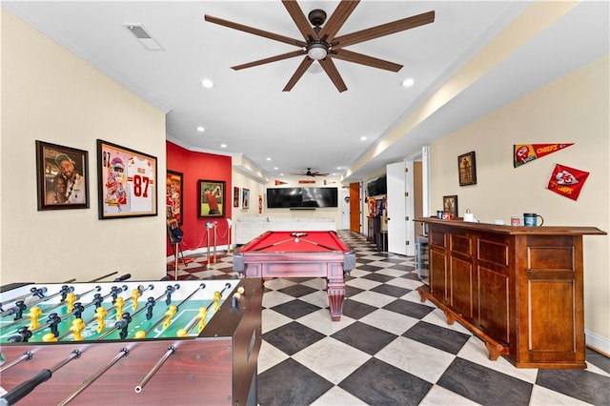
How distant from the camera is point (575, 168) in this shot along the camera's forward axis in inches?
81.9

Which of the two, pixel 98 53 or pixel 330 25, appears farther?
pixel 98 53

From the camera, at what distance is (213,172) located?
6293 millimetres

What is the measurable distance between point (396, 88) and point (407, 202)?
3188 millimetres

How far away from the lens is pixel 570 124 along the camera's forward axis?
211 centimetres

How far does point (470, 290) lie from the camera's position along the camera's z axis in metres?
2.21

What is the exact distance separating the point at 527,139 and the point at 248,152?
5.57 metres

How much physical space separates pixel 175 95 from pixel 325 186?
857cm

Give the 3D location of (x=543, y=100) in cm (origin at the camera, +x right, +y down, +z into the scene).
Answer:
(232, -100, 232)

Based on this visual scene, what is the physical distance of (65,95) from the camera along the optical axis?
2.11 metres

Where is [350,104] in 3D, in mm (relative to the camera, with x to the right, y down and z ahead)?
(660, -1438, 3488)

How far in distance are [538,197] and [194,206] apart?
241 inches

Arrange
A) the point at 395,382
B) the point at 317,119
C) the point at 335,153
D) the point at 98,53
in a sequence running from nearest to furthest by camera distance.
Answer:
the point at 395,382, the point at 98,53, the point at 317,119, the point at 335,153

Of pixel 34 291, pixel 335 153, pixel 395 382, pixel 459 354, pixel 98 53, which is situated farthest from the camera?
pixel 335 153

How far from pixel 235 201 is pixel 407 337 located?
235 inches

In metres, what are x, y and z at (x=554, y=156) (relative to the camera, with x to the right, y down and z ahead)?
(2.34, -0.43, 2.24)

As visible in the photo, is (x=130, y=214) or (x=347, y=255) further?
(x=130, y=214)

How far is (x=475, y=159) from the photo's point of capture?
128 inches

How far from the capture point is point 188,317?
1.19m

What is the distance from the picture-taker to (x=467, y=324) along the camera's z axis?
2.11m

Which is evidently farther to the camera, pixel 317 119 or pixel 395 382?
pixel 317 119

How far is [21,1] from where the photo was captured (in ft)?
5.57

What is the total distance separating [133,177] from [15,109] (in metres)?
1.25
